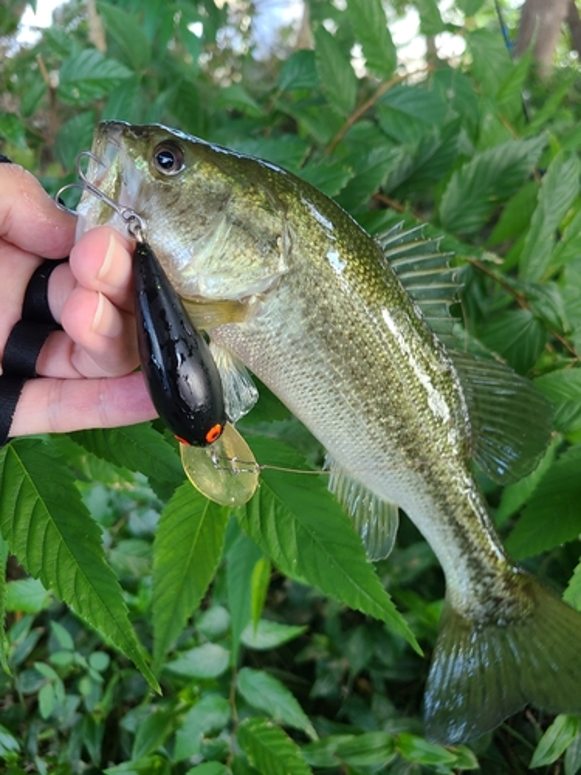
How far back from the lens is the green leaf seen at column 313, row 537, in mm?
Looks like 247 mm.
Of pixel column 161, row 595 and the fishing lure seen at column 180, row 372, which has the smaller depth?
The fishing lure seen at column 180, row 372.
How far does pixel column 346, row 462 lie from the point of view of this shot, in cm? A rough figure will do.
27 cm, roughly.
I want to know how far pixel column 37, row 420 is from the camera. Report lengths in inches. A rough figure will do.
I'd estimate 10 in.
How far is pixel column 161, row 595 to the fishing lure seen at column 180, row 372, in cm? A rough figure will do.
Just about 9 cm.
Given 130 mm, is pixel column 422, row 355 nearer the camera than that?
No
